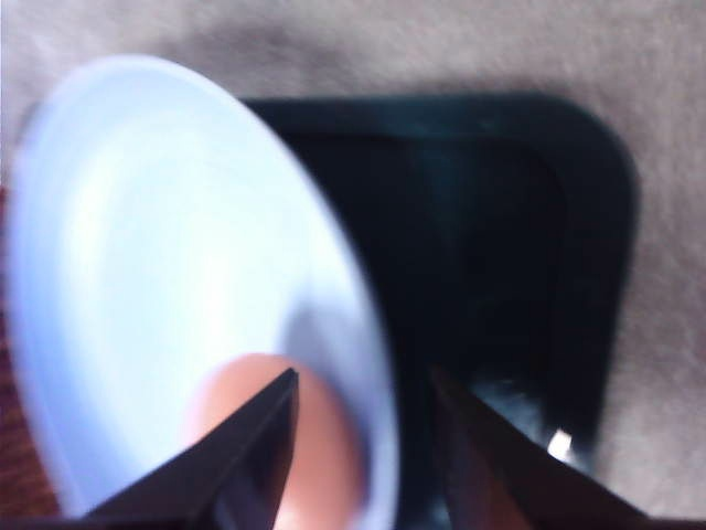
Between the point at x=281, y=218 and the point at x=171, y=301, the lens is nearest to the point at x=281, y=218.
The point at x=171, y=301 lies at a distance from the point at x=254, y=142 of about 8.4 cm.
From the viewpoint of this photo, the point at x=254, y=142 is 15.0 cm away.
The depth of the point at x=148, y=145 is 17.6 cm.
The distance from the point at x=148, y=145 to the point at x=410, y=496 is 14.5 cm.
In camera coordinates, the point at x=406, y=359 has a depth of 14.3 cm.
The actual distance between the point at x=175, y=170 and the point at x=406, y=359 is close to 10.5 cm.
